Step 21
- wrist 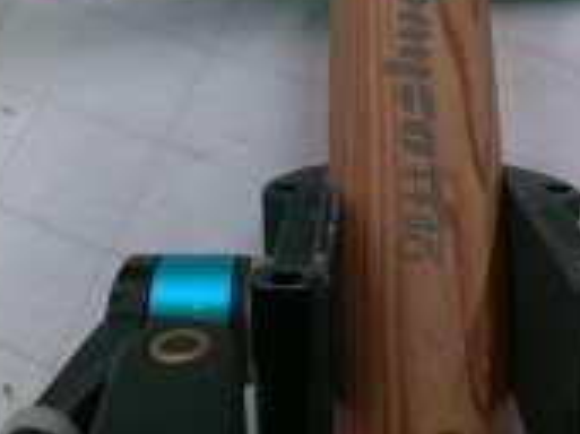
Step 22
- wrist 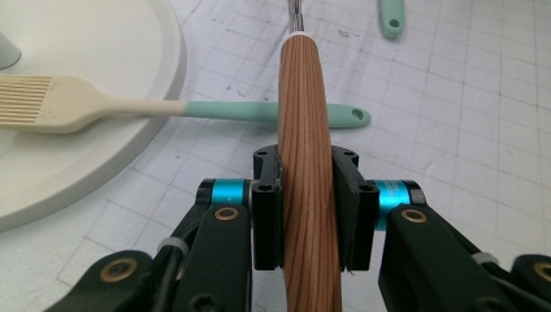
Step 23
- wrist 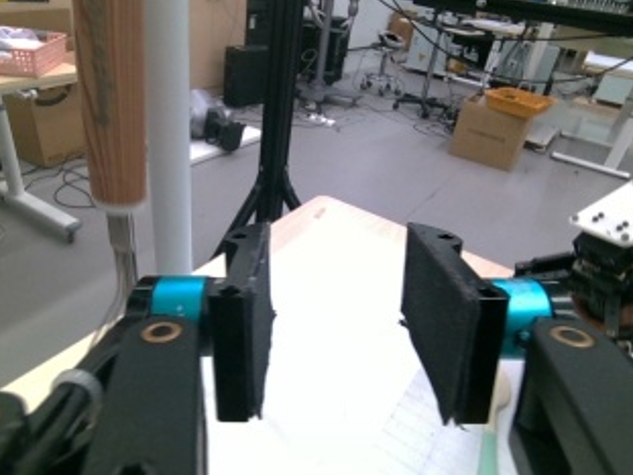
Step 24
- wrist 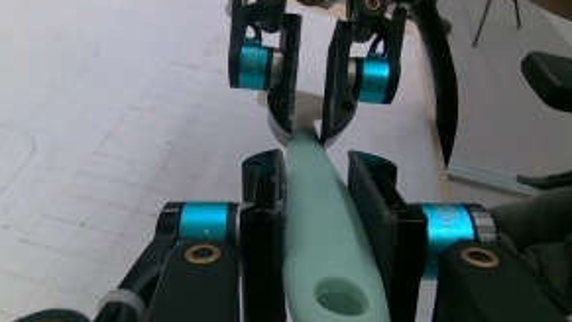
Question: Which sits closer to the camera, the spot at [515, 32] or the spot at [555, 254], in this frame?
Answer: spot at [555, 254]

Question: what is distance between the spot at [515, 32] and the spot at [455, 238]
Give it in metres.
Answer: 2.81

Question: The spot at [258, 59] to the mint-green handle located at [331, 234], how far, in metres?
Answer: 0.08

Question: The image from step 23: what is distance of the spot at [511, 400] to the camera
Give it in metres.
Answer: 0.50

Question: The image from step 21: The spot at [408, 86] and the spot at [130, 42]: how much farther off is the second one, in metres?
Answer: 0.04

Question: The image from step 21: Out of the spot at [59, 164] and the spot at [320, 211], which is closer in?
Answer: spot at [320, 211]

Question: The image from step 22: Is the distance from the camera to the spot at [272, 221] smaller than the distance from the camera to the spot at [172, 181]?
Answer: yes

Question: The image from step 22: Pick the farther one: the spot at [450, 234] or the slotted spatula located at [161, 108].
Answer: slotted spatula located at [161, 108]

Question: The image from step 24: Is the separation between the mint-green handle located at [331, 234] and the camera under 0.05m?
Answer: no

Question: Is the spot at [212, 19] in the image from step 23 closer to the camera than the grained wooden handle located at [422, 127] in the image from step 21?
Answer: no

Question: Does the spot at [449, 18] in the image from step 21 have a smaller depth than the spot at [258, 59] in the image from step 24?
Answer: yes

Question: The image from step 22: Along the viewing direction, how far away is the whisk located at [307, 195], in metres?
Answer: 0.08

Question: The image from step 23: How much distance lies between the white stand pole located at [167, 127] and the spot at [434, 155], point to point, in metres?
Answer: 2.97

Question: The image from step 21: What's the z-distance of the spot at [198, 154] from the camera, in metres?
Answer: 0.13

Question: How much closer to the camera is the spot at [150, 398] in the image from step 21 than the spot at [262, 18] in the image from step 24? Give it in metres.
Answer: 0.08

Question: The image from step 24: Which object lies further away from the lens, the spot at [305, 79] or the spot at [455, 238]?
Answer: spot at [305, 79]

